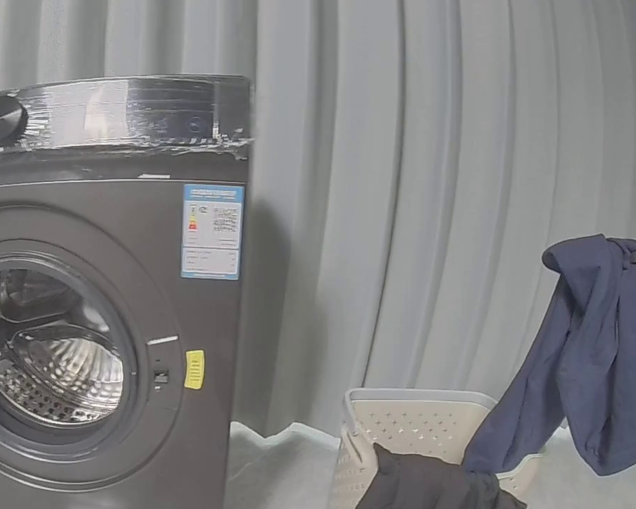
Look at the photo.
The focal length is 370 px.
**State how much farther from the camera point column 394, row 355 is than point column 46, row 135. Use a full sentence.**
With point column 46, row 135 set to zero depth, point column 394, row 355 sits at 31.1 in.

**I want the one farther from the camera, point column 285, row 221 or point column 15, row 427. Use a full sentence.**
In this photo, of point column 285, row 221 and point column 15, row 427, the more distant one is point column 285, row 221.

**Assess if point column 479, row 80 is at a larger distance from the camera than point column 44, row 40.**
yes

